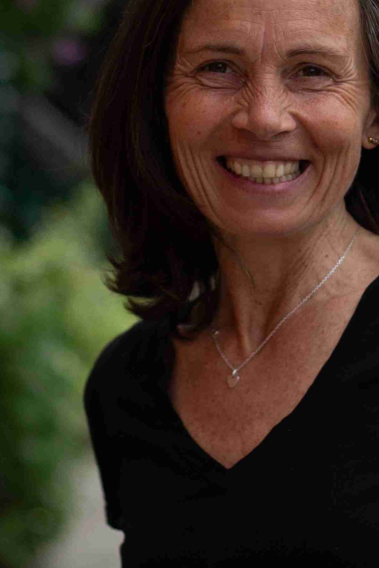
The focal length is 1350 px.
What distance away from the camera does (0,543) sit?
5321mm

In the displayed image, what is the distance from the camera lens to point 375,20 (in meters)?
1.77

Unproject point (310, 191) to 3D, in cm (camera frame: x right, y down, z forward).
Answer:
(16, -12, 177)

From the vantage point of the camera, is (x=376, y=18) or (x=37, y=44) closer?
(x=376, y=18)

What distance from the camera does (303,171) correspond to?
1.77 meters

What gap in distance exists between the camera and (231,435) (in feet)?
5.83

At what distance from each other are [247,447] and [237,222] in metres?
0.30

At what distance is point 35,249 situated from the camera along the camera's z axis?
744 cm

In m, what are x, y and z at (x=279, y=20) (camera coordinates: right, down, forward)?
(0.11, -0.33, 1.69)

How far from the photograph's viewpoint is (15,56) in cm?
541

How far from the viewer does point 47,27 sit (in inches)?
196

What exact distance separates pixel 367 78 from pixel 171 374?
1.67 feet

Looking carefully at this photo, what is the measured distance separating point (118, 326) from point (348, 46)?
21.4 feet

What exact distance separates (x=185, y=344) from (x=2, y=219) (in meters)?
7.93

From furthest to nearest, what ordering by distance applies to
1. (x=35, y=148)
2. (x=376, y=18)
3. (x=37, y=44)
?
(x=35, y=148)
(x=37, y=44)
(x=376, y=18)

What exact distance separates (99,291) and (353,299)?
21.1ft

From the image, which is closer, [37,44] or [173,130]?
[173,130]

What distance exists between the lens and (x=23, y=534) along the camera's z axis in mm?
5401

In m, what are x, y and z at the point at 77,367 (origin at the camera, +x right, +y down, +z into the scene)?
(-0.52, 0.38, 6.42)

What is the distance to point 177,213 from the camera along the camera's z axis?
201 centimetres

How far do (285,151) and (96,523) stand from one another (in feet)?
15.8

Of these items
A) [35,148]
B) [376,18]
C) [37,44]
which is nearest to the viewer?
[376,18]
